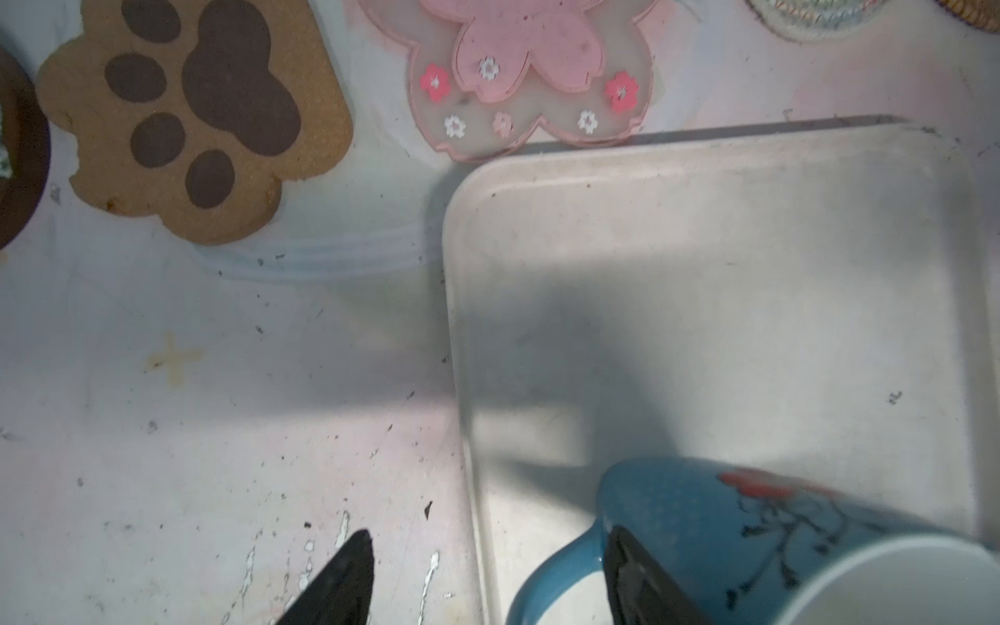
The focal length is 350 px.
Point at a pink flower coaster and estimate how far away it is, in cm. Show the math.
Position in the image: (515, 66)
Opposite edges: (408, 80), (651, 80)
Span in pixels = 651 − 408 = 243 px
Physical span ≈ 11.8 cm
Depth = focal length × physical span ÷ span in pixels = 350 × 11.8 ÷ 243 = 17.0 cm
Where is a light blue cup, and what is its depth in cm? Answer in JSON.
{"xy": [776, 552], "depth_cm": 8.4}
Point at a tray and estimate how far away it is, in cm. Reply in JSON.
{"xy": [730, 298], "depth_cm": 17.4}
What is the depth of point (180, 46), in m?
0.150
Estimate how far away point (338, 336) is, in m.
0.161
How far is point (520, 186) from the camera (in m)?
0.166
